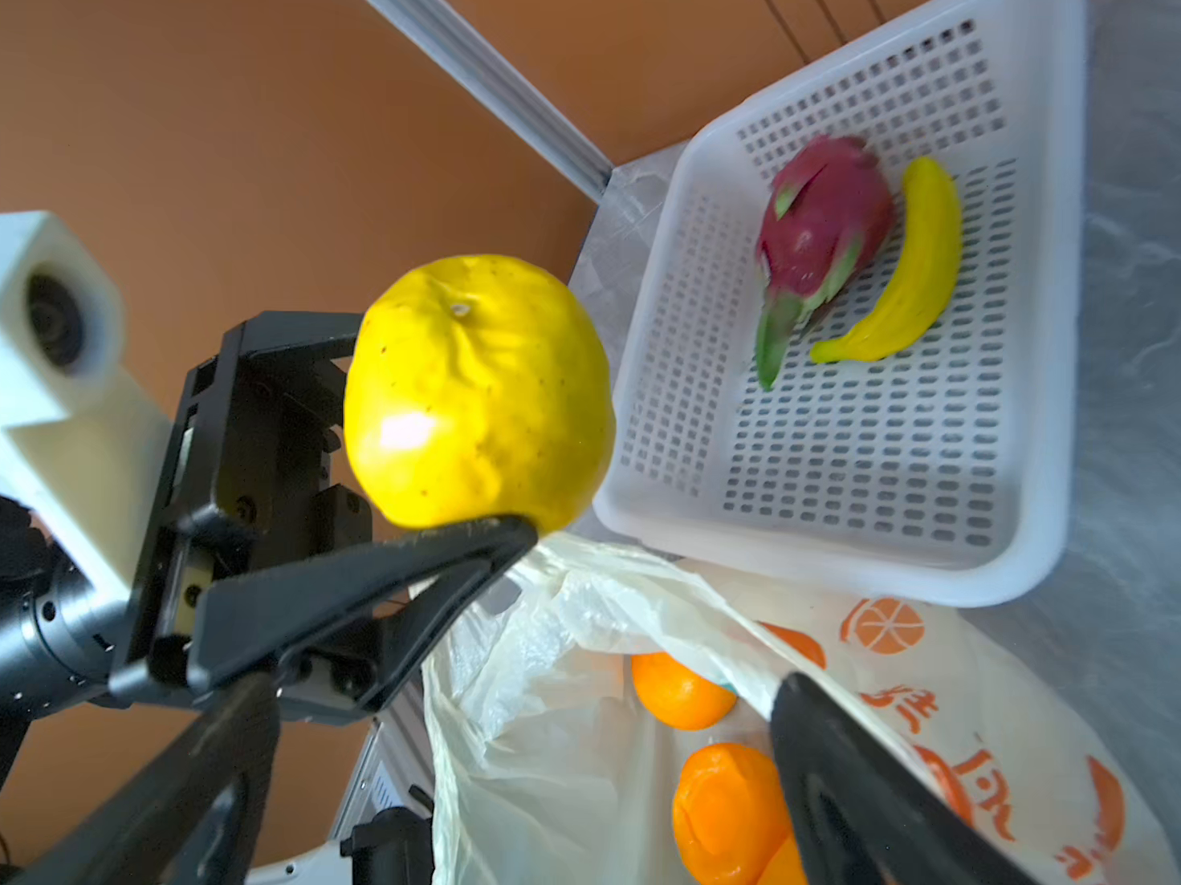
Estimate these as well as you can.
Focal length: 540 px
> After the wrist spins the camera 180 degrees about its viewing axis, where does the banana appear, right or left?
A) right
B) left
B
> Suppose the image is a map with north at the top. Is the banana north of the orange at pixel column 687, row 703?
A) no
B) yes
B
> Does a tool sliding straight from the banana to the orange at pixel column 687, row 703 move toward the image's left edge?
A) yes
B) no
A
